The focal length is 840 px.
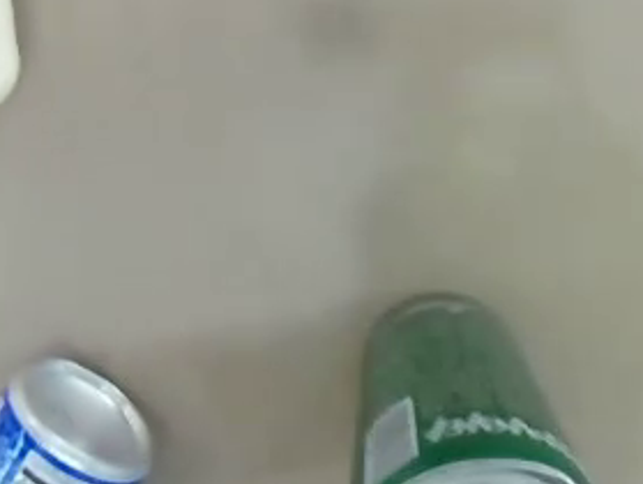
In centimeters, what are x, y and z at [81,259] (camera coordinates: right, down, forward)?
(-8.0, 0.5, 27.0)

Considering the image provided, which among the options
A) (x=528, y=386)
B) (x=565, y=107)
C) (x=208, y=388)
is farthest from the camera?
(x=208, y=388)

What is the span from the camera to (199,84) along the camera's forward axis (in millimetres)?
259

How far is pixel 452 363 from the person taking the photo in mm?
191

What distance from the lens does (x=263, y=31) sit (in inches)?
10.03

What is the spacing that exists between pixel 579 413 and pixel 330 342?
0.087 metres

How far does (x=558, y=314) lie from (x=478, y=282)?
29mm

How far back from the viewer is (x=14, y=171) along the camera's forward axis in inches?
10.53

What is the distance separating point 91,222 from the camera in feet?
0.879

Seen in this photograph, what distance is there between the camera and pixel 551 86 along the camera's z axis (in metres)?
0.250

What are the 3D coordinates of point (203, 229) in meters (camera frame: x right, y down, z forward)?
(-0.038, -0.004, 0.266)

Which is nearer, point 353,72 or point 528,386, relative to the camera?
point 528,386

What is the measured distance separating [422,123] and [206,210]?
0.073 m

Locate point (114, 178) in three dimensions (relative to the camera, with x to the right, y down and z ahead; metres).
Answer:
(-0.067, -0.021, 0.265)

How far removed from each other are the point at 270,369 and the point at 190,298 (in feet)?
0.115

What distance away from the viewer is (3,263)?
27.2 cm

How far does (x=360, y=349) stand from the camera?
0.268 metres

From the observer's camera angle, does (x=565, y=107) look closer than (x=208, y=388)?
Yes

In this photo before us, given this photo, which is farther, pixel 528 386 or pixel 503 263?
pixel 503 263

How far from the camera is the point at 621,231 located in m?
0.256

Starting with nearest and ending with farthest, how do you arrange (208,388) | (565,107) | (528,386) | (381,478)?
1. (381,478)
2. (528,386)
3. (565,107)
4. (208,388)

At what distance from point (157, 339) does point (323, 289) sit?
0.058 meters

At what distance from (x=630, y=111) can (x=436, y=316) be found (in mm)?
90
